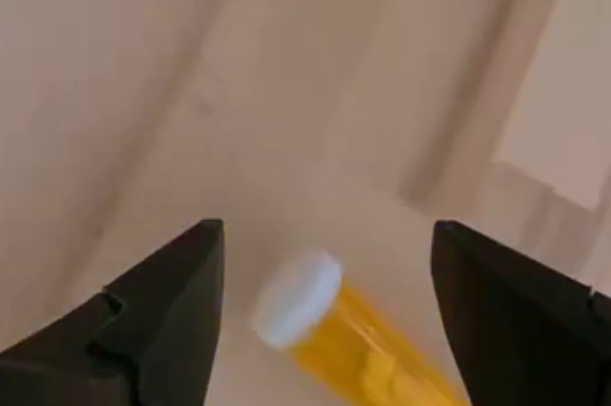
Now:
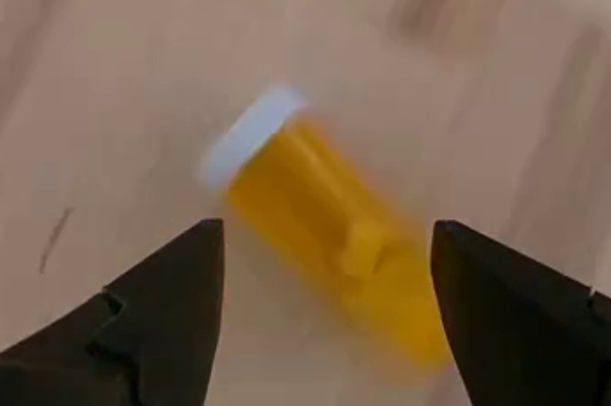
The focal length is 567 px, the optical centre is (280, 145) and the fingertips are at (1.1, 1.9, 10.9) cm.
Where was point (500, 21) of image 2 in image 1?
[481, 193]
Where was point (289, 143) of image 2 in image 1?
[344, 316]
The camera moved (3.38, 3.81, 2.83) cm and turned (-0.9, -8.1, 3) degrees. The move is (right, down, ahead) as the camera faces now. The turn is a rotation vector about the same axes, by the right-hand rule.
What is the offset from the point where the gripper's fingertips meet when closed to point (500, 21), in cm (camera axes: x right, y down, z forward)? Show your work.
Same point in image 1: (481, 193)
Lens distortion: small
With the camera's turn undone = (481, 193) rotated by (0.9, 8.1, -3) degrees = (579, 173)
Disparity in y = 173 - 21 = 152 px
Pixels from centre = 173 - 145 = 28 px
Depth = (focal length * move down - pixels from centre * move ahead) / disparity = (567 * 3.81 - 28 * 2.83) / 152 = (2160.27 - 79.24) / 152 = 2081.03 / 152 = 13.7 cm
Right of the camera = (x - centre x) * depth / focal length = (500 - 280) * 13.7 / 567 = 5.3 cm
Down from the camera = (y - centre y) * depth / focal length = (21 - 145) * 13.7 / 567 = -3.0 cm
Offset = (right, down, depth) - fingertips = (5.3, -3.0, 13.7) - (1.1, 1.9, 10.9) = (4.2, -4.9, 2.8) cm
Between the fingers? no
